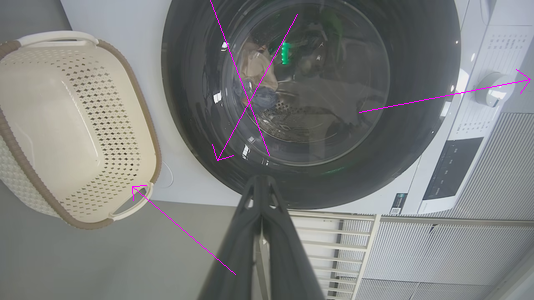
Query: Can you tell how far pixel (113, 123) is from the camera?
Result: Close to 42.1 centimetres.
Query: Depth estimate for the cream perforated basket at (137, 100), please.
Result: Estimated at 40.1 centimetres.
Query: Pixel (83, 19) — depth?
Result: It's roughly 35.1 centimetres from the lens.
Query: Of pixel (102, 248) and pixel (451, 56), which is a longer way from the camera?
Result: Pixel (102, 248).
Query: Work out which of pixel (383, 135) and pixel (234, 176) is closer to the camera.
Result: The nearer one is pixel (383, 135).
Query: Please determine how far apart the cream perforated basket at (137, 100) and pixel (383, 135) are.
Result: Somewhere around 46.6 centimetres.
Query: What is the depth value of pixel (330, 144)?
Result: It's 38.8 centimetres away.
